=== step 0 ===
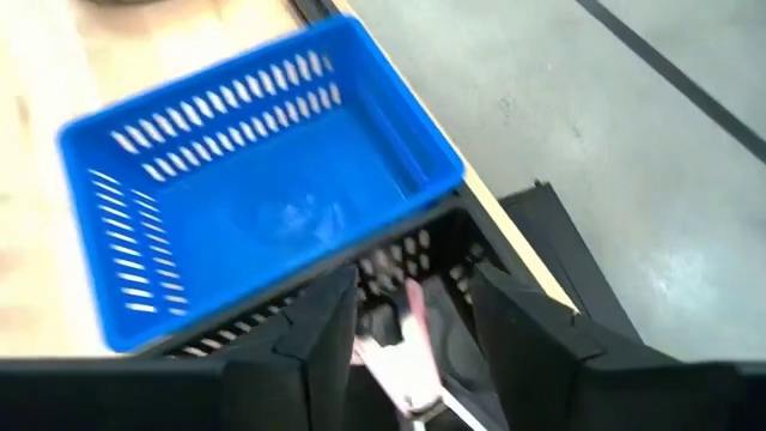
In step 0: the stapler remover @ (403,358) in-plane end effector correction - 0.000m to the left and 0.068m down.
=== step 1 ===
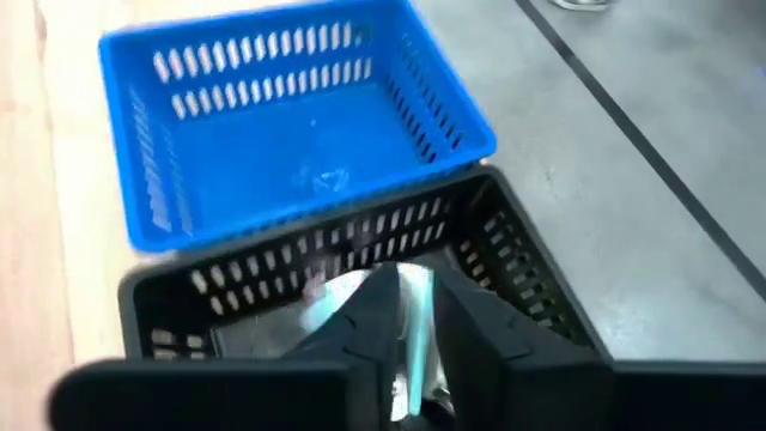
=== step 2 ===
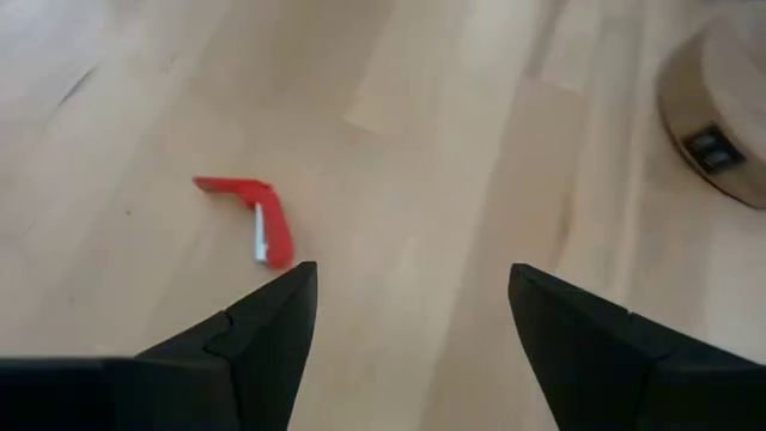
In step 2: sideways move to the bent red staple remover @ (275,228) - 0.063m to the left.
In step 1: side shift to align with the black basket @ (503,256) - 0.046m to the right.
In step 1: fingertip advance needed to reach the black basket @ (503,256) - 0.066m.
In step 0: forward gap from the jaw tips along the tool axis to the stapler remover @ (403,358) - 0.048m.
